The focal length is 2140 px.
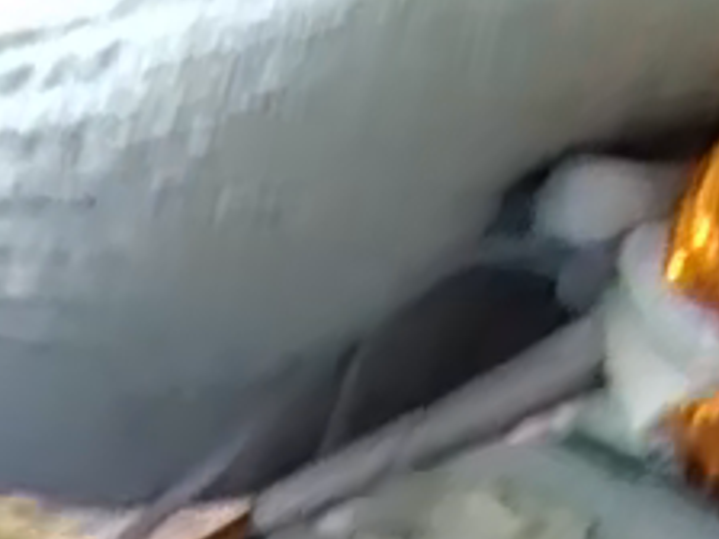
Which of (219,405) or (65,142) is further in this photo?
(219,405)

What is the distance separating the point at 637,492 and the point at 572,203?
31 mm

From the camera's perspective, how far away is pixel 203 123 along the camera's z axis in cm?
22.1

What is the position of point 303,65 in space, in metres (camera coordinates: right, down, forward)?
(-0.006, -0.020, 0.217)

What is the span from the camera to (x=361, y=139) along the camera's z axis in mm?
221

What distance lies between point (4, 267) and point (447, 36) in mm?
58

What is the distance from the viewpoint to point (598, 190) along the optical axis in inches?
8.81

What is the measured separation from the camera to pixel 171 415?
0.826ft

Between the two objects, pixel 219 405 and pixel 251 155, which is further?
pixel 219 405

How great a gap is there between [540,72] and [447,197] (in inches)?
0.72

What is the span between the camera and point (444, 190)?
0.23 m

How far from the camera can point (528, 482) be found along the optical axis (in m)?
0.22

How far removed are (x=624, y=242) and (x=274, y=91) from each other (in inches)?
1.58

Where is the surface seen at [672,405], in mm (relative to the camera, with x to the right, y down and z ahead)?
(31, 13, 209)

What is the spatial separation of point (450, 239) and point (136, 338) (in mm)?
36

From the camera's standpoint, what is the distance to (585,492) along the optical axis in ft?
0.72

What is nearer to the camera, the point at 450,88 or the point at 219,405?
the point at 450,88

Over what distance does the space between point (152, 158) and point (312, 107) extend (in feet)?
0.06

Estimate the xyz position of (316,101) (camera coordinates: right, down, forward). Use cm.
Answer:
(-0.4, -1.7, 21.9)

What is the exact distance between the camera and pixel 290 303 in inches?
9.21

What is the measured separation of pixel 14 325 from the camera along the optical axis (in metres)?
0.24
